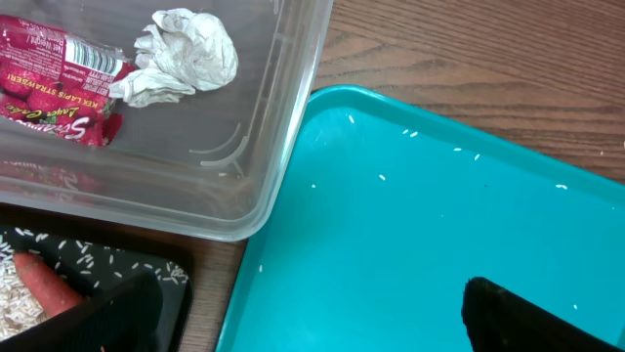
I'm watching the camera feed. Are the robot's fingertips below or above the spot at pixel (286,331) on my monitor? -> The robot's fingertips appear above the spot at pixel (286,331) in the frame.
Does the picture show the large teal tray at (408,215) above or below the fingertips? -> In the picture, the large teal tray at (408,215) is above the fingertips.
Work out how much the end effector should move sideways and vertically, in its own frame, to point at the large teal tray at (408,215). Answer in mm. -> It's 82 mm to the right and 76 mm down in the gripper's frame.
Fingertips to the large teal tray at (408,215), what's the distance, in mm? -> Close to 194 mm.
